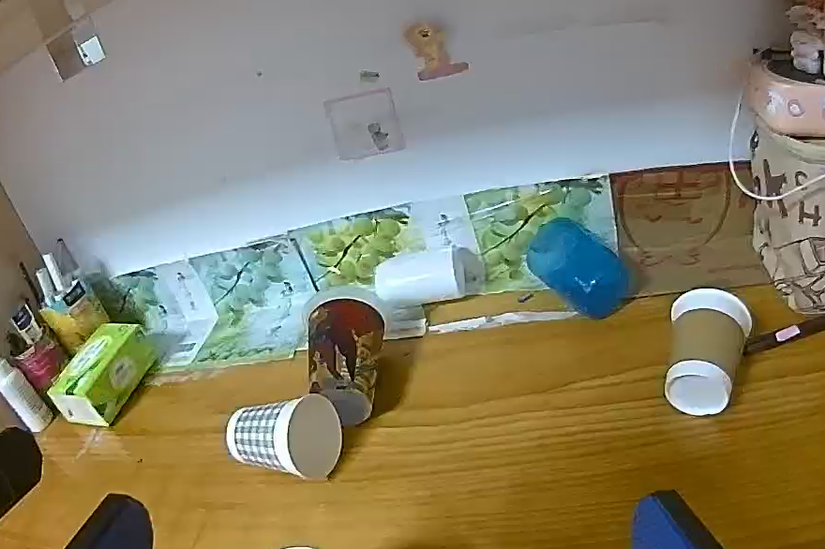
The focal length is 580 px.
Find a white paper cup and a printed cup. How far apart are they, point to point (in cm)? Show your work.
White paper cup: pixel (293, 436), depth ≈ 45.4 cm
Printed cup: pixel (711, 321), depth ≈ 40.3 cm
Offset across the image ≈ 34.0 cm
Depth offset = 45.4 - 40.3 = 5.1 cm
Total distance = sqrt(offset across the image^2 + depth offset^2) = sqrt(34.0^2 + 5.1^2) = 34.4 cm
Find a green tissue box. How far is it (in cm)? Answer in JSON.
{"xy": [112, 363], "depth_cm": 64.8}
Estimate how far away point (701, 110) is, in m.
0.490
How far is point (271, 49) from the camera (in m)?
0.535
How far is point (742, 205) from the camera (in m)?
0.541
